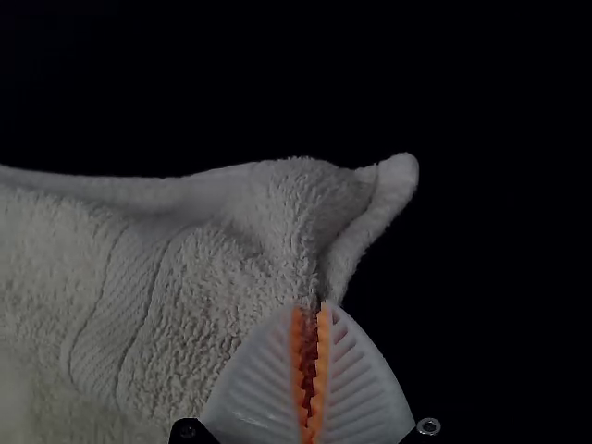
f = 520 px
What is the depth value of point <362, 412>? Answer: Close to 9.5 cm.
